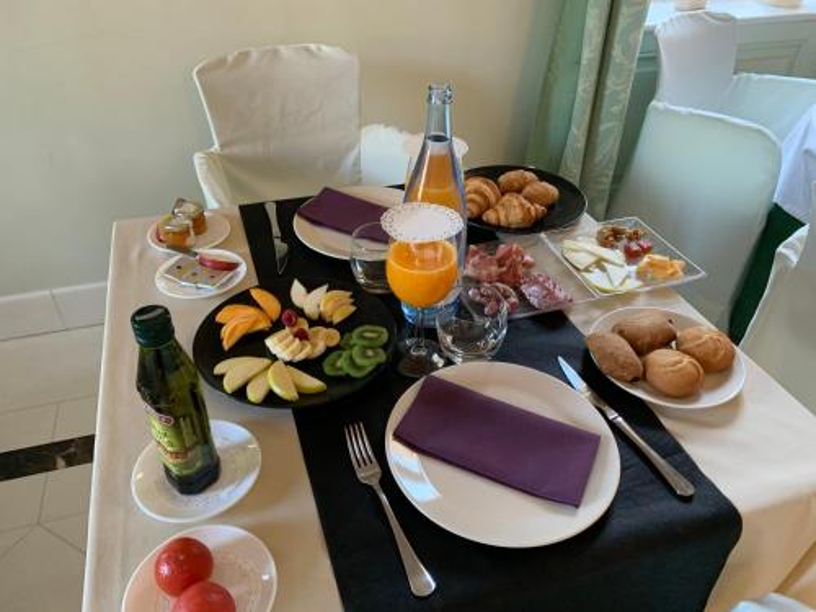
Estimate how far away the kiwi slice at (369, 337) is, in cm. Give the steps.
Opposite edges: (350, 334), (389, 337)
True span ≈ 5.5 cm
Span in pixels = sqrt((389 - 350)^2 + (337 - 334)^2) = 39 px
Focal length ≈ 620 px
Depth = focal length * true span / span in pixels = 620 * 5.5 / 39 = 87.4 cm
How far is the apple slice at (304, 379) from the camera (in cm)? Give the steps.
Opposite edges: (286, 367), (326, 387)
True span ≈ 5.8 cm
Span in pixels = sqrt((326 - 286)^2 + (387 - 367)^2) = 45 px
Depth = focal length * true span / span in pixels = 620 * 5.8 / 45 = 79.9 cm
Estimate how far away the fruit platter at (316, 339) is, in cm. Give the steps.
Opposite edges: (192, 344), (393, 344)
True span ≈ 28.1 cm
Span in pixels = 393 - 192 = 201 px
Depth = focal length * true span / span in pixels = 620 * 28.1 / 201 = 86.7 cm
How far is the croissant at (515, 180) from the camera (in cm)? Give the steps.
Opposite edges: (497, 185), (538, 177)
True span ≈ 8.5 cm
Span in pixels = sqrt((538 - 497)^2 + (185 - 177)^2) = 42 px
Depth = focal length * true span / span in pixels = 620 * 8.5 / 42 = 125.5 cm
